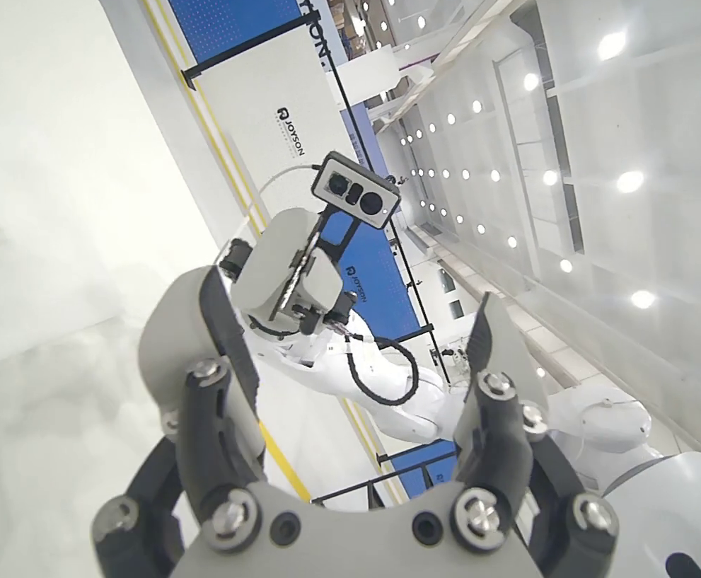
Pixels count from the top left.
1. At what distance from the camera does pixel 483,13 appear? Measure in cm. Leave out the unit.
427.0
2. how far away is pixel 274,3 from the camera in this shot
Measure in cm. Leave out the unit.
251.1
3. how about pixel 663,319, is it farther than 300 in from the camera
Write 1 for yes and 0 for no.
0
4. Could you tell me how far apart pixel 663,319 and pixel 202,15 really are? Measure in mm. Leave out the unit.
5962
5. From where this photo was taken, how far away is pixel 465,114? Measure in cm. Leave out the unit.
593.3
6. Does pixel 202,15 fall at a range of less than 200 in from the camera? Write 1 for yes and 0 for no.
1
